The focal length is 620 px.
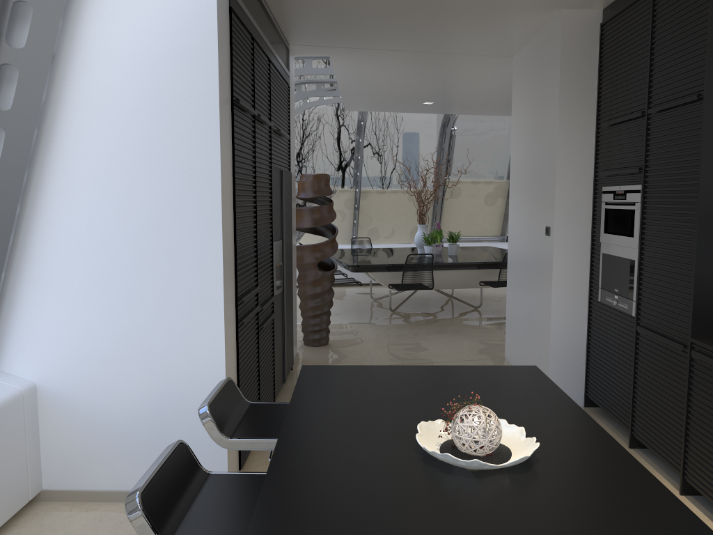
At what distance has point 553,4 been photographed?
426cm

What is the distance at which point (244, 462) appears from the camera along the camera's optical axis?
11.7 feet

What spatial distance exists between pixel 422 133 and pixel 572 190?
22.3 ft

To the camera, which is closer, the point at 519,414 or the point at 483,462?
the point at 483,462

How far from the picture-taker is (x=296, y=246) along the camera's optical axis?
6.43 metres

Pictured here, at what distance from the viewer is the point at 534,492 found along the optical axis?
151cm

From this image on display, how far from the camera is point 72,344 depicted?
10.3ft

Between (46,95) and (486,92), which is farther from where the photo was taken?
(486,92)

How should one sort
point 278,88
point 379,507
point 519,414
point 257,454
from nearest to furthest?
point 379,507, point 519,414, point 257,454, point 278,88

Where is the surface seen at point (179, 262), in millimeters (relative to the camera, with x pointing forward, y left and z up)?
(3076, 879, 26)

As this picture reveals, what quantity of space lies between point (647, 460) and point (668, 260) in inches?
48.6

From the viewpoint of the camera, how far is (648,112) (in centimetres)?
363

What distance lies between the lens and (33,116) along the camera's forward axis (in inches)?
115

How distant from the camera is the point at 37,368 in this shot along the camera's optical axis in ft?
10.4

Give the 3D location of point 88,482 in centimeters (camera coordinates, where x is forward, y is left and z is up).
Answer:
(322, 140, -112)

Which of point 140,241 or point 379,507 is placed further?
point 140,241

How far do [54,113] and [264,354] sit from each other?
1.98 meters

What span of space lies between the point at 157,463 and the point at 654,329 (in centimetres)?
299

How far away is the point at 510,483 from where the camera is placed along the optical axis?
5.11ft

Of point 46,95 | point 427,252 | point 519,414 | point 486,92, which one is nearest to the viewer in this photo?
point 519,414

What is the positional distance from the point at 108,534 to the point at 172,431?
539 mm

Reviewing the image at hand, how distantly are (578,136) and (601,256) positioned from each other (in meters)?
0.88

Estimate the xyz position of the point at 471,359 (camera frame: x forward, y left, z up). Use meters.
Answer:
(6.06, -1.13, -0.90)
